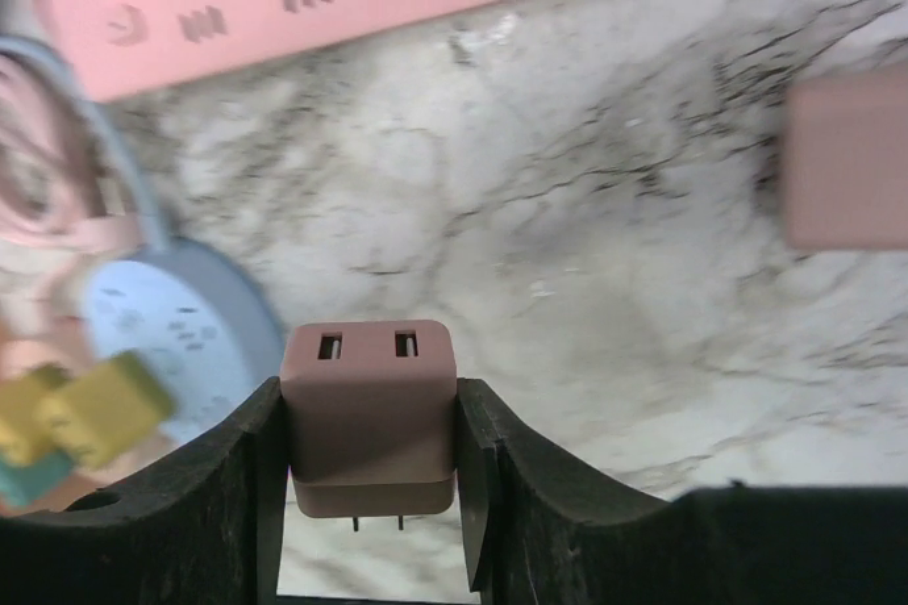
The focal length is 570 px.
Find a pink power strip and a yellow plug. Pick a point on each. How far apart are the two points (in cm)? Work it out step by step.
Pink power strip: pixel (142, 45), depth ~ 19.9 cm
Yellow plug: pixel (111, 407), depth ~ 26.5 cm
Gap in the image plane ~ 14.5 cm
Depth gap = 26.5 - 19.9 = 6.6 cm
Distance = sqrt(gap in the image plane**2 + depth gap**2) = sqrt(14.5**2 + 6.6**2) = 15.9 cm
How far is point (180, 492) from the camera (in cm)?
7.6
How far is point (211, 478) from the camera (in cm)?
8.3
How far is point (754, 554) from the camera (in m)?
0.033
